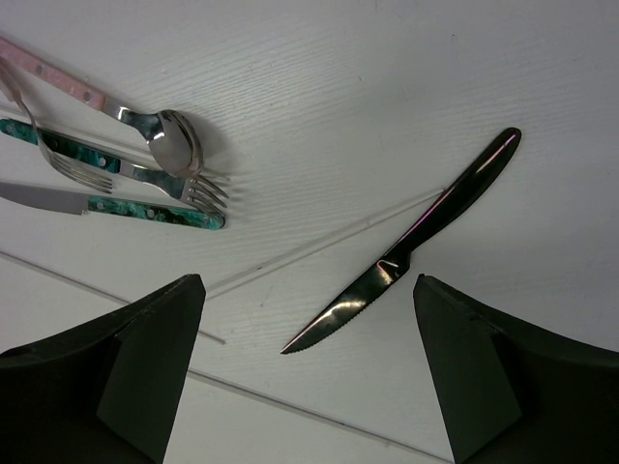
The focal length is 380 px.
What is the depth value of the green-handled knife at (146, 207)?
11.2in

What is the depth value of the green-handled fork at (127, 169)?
11.1in

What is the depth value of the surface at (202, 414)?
12.9in

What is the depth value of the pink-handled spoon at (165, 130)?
9.9in

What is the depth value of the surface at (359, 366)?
10.9in

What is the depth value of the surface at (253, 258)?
11.0in

